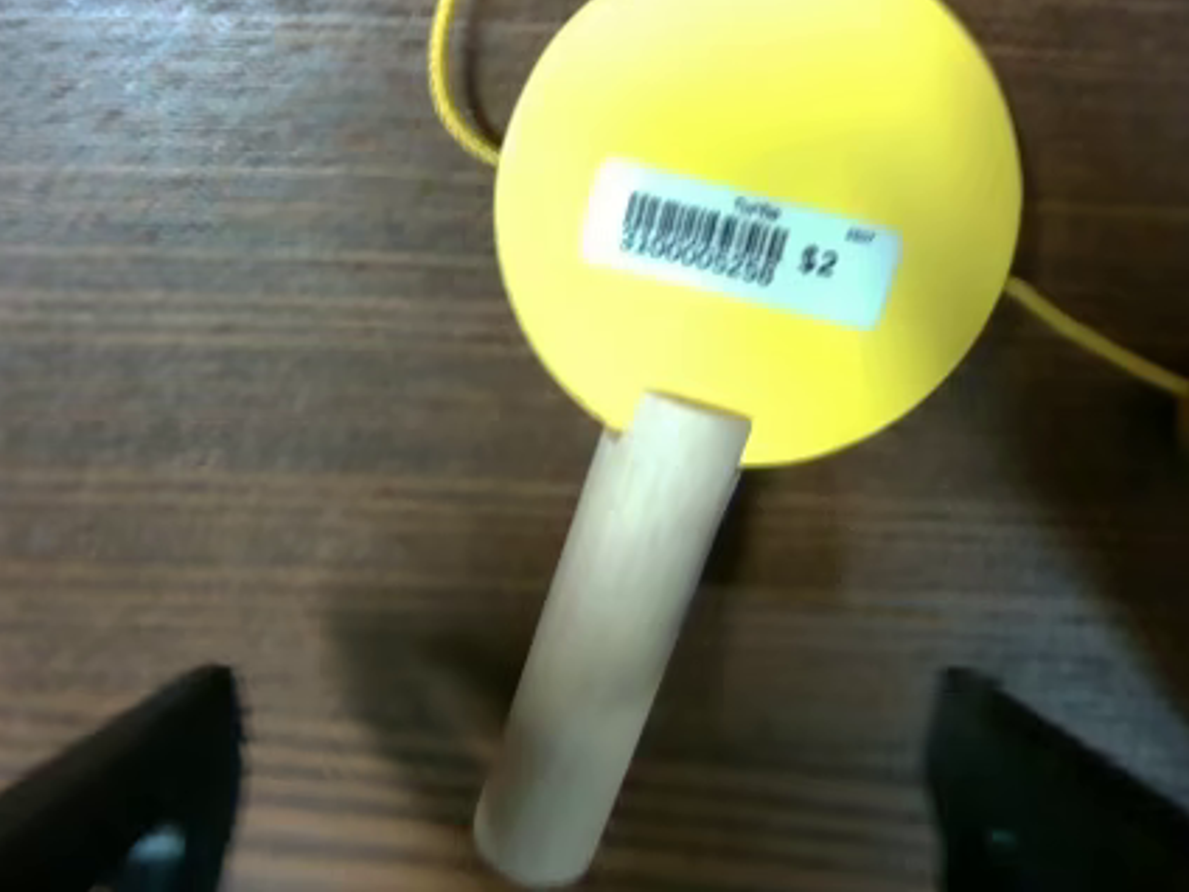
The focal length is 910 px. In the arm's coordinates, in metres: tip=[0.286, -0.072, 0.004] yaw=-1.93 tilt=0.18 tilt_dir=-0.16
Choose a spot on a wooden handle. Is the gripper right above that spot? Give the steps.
Wooden handle: pixel (604, 640)
Where the gripper would land: (584, 692)
Offset right in the picture: about 0.003 m
Offset up in the picture: about 0.007 m
Picture right, in the arm's axes = (cos(yaw), sin(yaw)) = (cos(-1.93), sin(-1.93)) = (-0.352, -0.936)
Picture up, in the arm's axes = (-sin(yaw), cos(yaw)) = (0.936, -0.352)
Move = offset right * picture right + offset up * picture up = 0.003 * (-0.352, -0.936) + 0.007 * (0.936, -0.352) = (0.005, -0.005) m
Target = tip + move = (0.286, -0.072) + (0.005, -0.005) = (0.291, -0.077) m
Distance to move = sqrt(0.005^2 + (-0.005)^2) = 0.007 m
Lined up (within 0.02 m)? 0.007 < 0.02, so yes
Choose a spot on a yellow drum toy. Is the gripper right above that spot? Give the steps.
Yellow drum toy: pixel (758, 164)
Where the gripper would land: (584, 692)
Offset right in the picture: about 0.016 m
Offset up in the picture: about 0.056 m
Picture right, in the arm's axes = (cos(yaw), sin(yaw)) = (cos(-1.93), sin(-1.93)) = (-0.352, -0.936)
Picture up, in the arm's axes = (-sin(yaw), cos(yaw)) = (0.936, -0.352)
Move = offset right * picture right + offset up * picture up = 0.016 * (-0.352, -0.936) + 0.056 * (0.936, -0.352) = (0.047, -0.035) m
Target = tip + move = (0.286, -0.072) + (0.047, -0.035) = (0.333, -0.107) m
Distance to move = sqrt(0.047^2 + (-0.035)^2) = 0.059 m
Lined up (within 0.02 m)? 0.059 >= 0.02, so no
